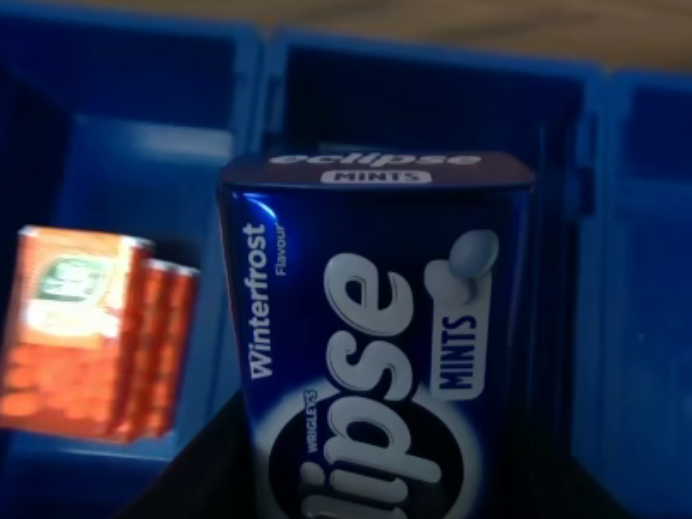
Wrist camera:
the orange pack at pixel (74, 312) end-to-end length: 2.5 inches.
estimated width of the orange pack at pixel (74, 312): 1.6 inches.
the orange pack at pixel (74, 312) depth estimate: 7.0 inches.
